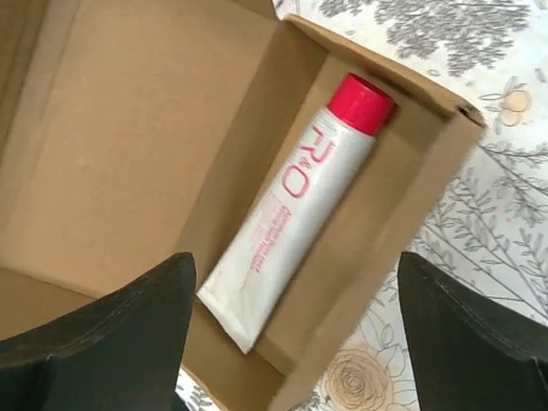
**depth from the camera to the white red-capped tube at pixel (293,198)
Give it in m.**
0.233

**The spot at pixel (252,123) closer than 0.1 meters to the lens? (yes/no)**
No

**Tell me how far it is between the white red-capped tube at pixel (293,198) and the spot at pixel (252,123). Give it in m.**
0.041

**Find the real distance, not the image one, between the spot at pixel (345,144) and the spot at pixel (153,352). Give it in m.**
0.141

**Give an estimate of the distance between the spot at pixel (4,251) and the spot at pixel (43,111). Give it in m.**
0.074

